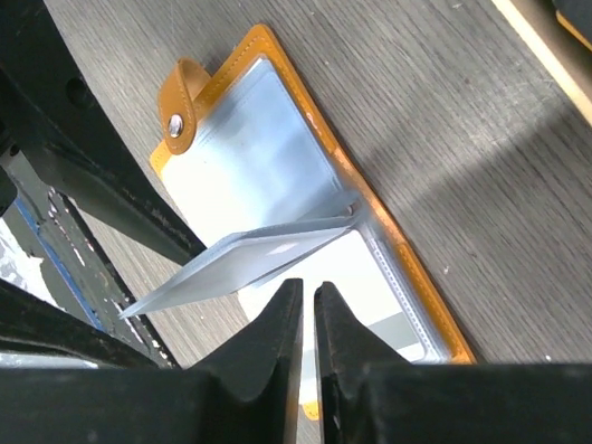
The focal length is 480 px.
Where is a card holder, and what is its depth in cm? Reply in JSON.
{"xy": [250, 163], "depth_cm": 20.4}
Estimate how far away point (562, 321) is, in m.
0.157
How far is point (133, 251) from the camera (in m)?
0.307
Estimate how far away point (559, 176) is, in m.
0.143
